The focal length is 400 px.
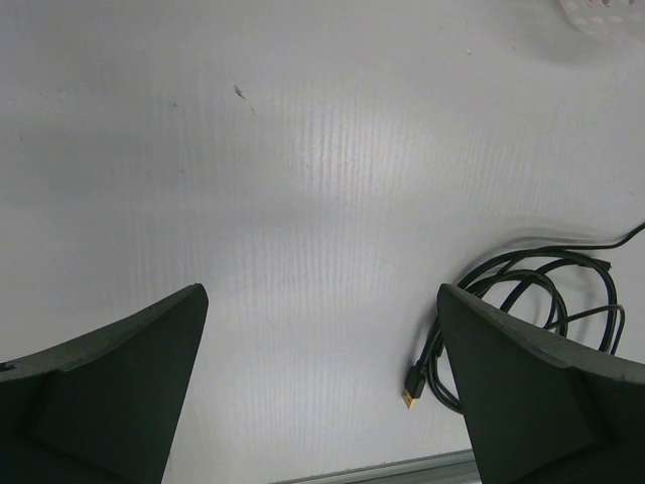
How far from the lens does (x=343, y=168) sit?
228 mm

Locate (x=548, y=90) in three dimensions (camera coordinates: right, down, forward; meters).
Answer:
(0.140, -0.099, 0.245)

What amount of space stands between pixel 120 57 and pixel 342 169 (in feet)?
0.404

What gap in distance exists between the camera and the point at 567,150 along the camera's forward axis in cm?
26.4

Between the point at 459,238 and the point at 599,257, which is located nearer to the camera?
the point at 459,238

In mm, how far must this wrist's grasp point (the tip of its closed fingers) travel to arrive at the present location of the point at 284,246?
90

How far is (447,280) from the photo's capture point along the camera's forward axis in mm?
273

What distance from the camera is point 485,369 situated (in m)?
0.107

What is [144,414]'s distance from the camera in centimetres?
10.0

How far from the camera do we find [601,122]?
263 millimetres

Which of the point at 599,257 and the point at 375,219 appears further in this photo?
the point at 599,257

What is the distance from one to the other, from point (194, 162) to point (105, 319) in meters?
0.102

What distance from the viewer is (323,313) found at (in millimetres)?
256

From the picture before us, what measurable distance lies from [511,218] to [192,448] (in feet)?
0.874

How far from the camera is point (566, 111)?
254mm

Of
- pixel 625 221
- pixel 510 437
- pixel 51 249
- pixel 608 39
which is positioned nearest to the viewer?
pixel 510 437

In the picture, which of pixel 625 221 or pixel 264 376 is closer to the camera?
pixel 264 376

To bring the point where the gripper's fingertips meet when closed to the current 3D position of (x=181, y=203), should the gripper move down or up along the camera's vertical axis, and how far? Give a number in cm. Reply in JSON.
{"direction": "up", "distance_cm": 4.1}

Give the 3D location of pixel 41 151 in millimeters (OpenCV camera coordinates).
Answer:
(-136, -46, 188)

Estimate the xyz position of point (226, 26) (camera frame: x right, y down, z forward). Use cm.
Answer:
(-4.8, -10.8, 19.0)

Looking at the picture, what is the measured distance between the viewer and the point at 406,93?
0.733ft

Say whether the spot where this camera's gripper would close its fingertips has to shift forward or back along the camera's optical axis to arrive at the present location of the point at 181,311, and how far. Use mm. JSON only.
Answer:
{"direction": "back", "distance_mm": 24}

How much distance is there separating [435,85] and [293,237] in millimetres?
120

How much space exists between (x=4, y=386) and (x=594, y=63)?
320mm

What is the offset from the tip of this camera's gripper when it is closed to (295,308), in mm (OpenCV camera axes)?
(-17, 20, 100)

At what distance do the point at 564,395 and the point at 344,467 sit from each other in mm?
277

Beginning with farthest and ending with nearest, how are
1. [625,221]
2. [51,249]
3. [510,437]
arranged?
1. [625,221]
2. [51,249]
3. [510,437]
